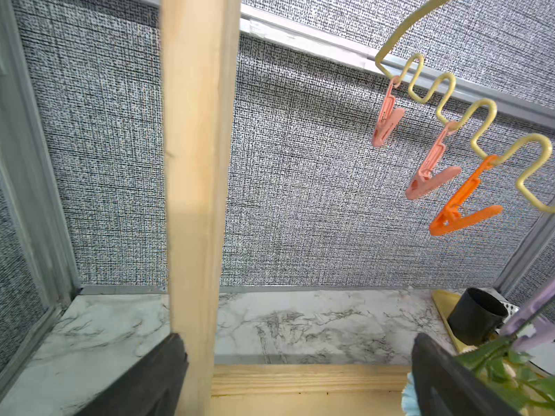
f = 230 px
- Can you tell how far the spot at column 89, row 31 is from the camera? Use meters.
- About 0.339 meters.
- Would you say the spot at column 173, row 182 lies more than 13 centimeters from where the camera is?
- no
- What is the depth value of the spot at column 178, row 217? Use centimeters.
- Its depth is about 8.1 centimeters.
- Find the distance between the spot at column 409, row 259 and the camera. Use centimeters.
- Maybe 61.8 centimeters.
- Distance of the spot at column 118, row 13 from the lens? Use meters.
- 0.336 meters.
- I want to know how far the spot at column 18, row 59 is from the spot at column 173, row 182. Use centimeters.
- Approximately 44.2 centimeters.
